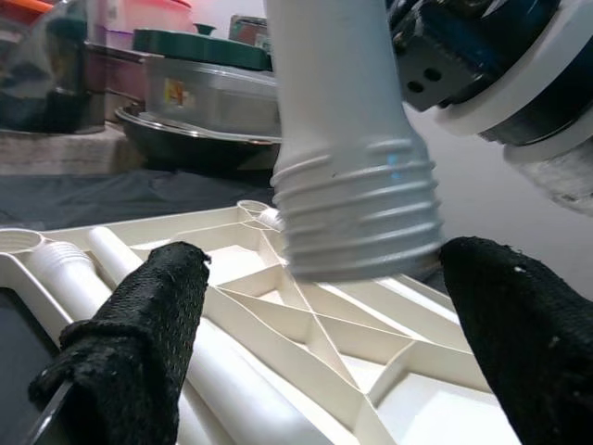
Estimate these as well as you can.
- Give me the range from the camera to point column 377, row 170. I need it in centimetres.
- About 10.0 centimetres.
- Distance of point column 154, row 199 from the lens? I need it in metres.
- Close to 0.609 metres.
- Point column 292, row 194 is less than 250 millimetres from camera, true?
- Yes
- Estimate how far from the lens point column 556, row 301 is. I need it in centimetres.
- I'd say 6.5 centimetres.
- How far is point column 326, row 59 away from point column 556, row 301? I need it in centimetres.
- Around 7.9 centimetres, point to point.
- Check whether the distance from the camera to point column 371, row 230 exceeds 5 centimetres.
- Yes
